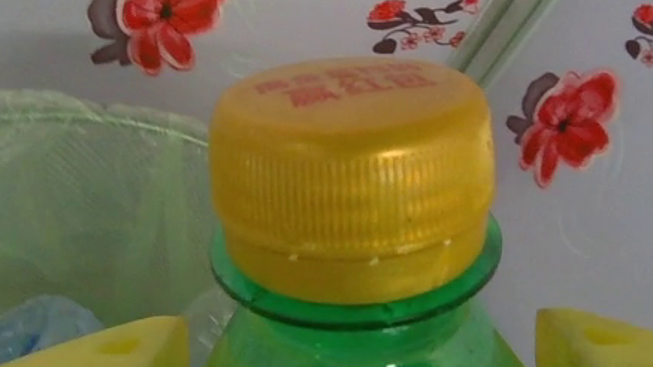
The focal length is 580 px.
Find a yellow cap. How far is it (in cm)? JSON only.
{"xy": [353, 164], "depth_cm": 6.2}
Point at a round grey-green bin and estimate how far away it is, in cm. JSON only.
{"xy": [8, 197], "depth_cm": 24.8}
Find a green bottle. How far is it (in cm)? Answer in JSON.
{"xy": [360, 357], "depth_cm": 6.7}
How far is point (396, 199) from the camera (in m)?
0.063
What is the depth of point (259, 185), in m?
0.066
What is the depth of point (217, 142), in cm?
7.1
